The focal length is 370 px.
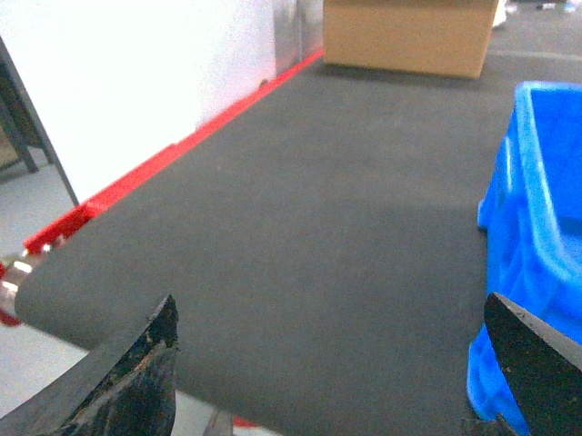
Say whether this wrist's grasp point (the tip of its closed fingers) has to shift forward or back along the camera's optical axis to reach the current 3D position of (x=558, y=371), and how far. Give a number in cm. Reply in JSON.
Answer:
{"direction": "back", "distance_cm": 2.4}

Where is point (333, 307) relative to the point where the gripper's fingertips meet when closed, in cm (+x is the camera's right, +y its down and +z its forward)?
(2.5, 6.4, 29.2)

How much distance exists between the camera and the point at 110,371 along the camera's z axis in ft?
0.239

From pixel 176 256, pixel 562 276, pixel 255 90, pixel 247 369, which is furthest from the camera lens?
pixel 255 90

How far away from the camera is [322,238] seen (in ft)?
1.598

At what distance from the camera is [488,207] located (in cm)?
47.0

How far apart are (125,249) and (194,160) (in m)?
0.252

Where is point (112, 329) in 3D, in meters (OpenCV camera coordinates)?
(-0.203, 0.111, 0.394)

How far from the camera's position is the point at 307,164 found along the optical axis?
0.658 meters

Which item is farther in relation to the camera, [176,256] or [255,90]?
[255,90]

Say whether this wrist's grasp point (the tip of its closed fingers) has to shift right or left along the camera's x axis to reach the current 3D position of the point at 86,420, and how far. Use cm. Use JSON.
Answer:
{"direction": "left", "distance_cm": 4.6}

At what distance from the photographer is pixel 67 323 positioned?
419 millimetres

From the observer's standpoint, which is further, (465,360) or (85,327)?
(85,327)

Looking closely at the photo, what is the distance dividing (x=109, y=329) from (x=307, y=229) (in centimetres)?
26.4

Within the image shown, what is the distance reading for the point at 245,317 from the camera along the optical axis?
38.7cm

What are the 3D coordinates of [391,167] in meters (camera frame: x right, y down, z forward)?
(0.157, -0.103, 0.643)

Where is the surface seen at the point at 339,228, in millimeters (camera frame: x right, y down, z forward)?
(52, 2, 503)

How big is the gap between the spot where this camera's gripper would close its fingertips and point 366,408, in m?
0.251

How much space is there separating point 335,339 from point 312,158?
39.5cm

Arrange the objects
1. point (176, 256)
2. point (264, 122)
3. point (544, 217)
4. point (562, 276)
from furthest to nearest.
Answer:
point (264, 122)
point (176, 256)
point (544, 217)
point (562, 276)

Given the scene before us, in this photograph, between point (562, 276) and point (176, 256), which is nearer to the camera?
point (562, 276)

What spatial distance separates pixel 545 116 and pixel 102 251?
0.573 metres

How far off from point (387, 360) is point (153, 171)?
526 mm

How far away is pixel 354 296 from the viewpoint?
15.86 inches

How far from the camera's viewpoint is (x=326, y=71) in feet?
3.750

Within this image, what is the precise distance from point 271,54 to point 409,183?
67.3 centimetres

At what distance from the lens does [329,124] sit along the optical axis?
801mm
